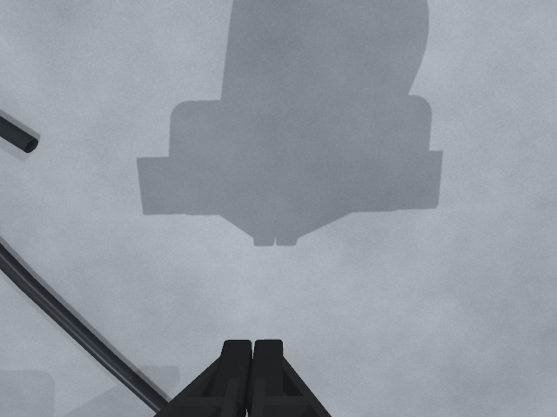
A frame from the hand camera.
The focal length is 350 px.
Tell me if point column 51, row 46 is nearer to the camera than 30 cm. yes
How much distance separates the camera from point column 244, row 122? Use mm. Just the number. 138
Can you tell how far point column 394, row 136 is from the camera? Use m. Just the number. 0.138
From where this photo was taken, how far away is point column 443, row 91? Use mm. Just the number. 134
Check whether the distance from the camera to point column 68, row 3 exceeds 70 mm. yes
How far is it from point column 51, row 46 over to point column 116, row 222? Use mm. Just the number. 71
